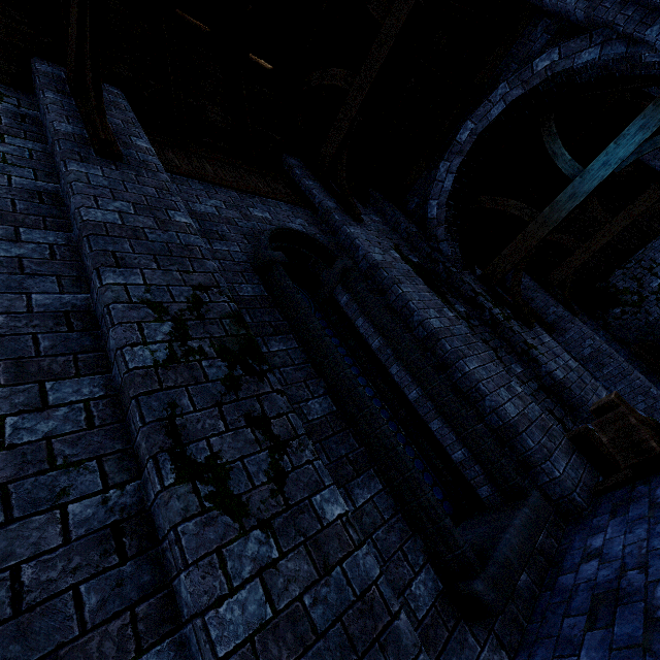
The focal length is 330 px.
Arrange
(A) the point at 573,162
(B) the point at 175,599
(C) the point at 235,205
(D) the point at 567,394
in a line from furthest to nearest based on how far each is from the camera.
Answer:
1. (A) the point at 573,162
2. (D) the point at 567,394
3. (C) the point at 235,205
4. (B) the point at 175,599

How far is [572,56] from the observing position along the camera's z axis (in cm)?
582

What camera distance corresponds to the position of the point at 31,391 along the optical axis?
1898mm

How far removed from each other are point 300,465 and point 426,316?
131 inches

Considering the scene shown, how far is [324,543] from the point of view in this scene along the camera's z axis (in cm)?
187

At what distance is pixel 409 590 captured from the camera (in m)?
2.24

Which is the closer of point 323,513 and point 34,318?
point 323,513

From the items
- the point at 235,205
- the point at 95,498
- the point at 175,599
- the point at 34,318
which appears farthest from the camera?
the point at 235,205

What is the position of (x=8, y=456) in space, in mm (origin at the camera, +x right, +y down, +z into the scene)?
(-1614, 635, 1658)

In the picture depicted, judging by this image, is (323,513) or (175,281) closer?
(323,513)

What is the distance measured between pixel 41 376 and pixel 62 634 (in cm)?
131

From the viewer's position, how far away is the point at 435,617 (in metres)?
2.21

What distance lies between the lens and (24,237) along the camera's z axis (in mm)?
2572

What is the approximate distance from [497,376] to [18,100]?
22.4ft

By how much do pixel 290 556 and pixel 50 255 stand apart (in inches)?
110

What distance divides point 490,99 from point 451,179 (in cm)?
161

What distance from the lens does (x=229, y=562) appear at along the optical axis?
158 centimetres

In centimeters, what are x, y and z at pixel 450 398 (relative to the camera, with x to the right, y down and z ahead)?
(134, 77, 369)

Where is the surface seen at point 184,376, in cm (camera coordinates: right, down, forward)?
(-94, 30, 213)

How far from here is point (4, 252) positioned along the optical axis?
2402 millimetres

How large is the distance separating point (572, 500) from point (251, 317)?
404cm

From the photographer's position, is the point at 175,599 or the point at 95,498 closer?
the point at 175,599

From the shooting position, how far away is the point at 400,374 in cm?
403
